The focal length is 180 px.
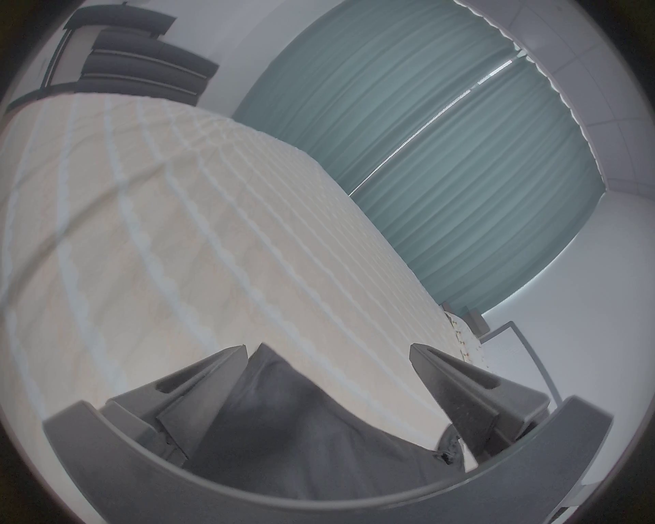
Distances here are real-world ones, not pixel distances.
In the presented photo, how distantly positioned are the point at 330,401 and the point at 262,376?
0.084 metres

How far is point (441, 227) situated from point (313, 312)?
58.05 inches

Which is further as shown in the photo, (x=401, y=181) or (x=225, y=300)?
(x=401, y=181)

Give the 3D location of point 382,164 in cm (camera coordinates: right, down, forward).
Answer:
(44.8, -78.9, 129.3)

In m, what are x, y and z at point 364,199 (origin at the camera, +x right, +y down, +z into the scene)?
(0.314, -0.526, 1.432)

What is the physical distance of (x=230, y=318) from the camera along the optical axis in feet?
0.514

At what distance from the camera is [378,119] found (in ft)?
3.846

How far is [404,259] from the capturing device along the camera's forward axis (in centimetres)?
148.5

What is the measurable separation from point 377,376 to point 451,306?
169.7 centimetres

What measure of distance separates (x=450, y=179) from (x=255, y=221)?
60.09 inches

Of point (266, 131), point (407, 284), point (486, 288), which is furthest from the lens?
point (266, 131)

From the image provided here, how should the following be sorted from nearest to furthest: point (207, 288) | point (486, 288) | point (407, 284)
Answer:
1. point (207, 288)
2. point (407, 284)
3. point (486, 288)

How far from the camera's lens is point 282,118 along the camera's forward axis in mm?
1404

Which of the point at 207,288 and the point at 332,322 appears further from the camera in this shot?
the point at 332,322

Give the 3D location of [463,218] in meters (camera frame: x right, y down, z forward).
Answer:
(1.122, -0.355, 1.209)

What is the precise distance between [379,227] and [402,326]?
1152 mm

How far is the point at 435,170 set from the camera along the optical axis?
1.171m

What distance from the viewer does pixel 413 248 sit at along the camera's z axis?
4.700 ft

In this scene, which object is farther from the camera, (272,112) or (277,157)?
(272,112)

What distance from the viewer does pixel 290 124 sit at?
1.401 metres

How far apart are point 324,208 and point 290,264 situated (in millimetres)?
358

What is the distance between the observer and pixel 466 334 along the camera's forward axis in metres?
0.966

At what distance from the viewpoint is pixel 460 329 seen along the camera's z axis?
1.024m
